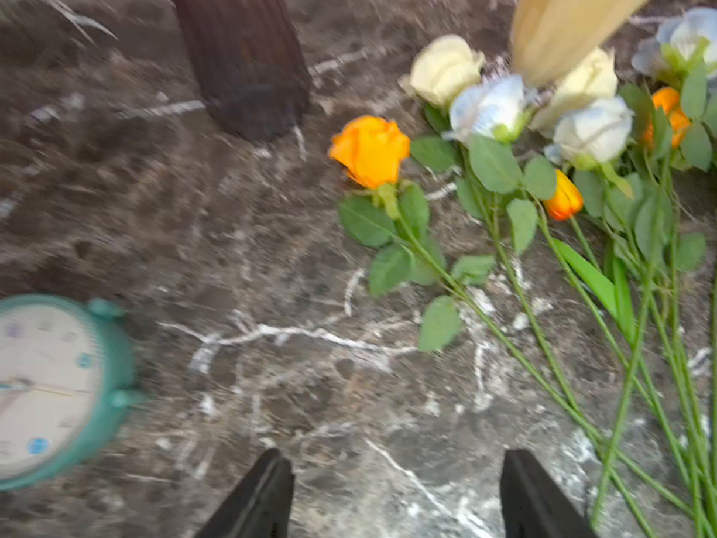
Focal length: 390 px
> If the orange rose at 372,146's image x-coordinate (increasing rightward) were mistakenly reported using the clock's, would the value be too small or too large?
Too small
> Which piece, right or left, would the orange rose at 372,146 land in if the picture were sliced top to bottom at a point between the clock and the orange rose at 372,146?
Right
> Which way should the purple vase slide to reach the farther side edge of the photo, right or left?
Right
